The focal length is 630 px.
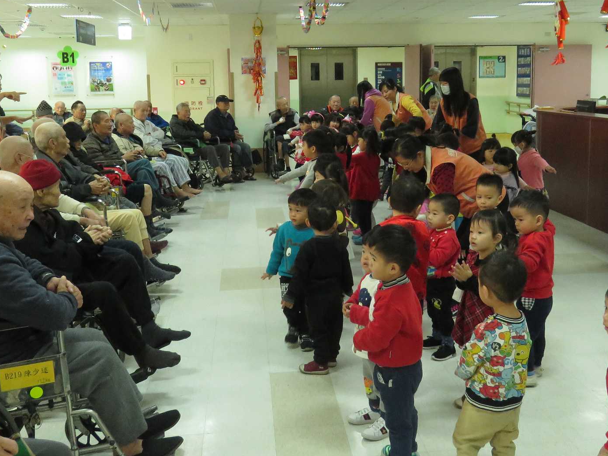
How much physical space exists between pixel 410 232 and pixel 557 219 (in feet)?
16.0

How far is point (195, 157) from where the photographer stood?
9423mm

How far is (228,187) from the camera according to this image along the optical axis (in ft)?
31.5

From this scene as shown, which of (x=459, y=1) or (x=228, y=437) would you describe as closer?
(x=228, y=437)

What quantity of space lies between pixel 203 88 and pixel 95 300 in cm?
1329

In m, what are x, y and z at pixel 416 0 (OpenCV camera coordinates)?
(1.98, -3.99, 10.60)

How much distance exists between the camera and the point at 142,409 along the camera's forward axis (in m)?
3.10

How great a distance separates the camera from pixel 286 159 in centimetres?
1019

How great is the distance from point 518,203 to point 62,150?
3239 mm

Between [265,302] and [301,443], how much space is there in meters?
1.85

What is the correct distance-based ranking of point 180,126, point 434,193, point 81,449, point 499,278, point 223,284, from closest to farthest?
point 499,278, point 81,449, point 434,193, point 223,284, point 180,126

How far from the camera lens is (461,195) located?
390cm

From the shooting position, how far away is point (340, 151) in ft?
21.8

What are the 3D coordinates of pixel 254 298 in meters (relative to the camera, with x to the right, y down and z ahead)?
(-0.36, 0.51, 4.69)

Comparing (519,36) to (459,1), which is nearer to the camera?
(459,1)

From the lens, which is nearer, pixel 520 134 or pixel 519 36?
pixel 520 134

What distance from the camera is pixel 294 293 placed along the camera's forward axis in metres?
3.41

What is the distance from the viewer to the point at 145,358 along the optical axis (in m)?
3.20

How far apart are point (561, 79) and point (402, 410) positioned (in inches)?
628

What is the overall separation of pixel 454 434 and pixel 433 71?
19.3ft

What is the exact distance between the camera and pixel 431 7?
1176cm

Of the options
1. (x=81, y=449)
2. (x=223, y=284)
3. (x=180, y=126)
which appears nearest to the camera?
(x=81, y=449)

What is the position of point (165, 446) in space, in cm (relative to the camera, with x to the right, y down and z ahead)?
(-55, 87, 263)
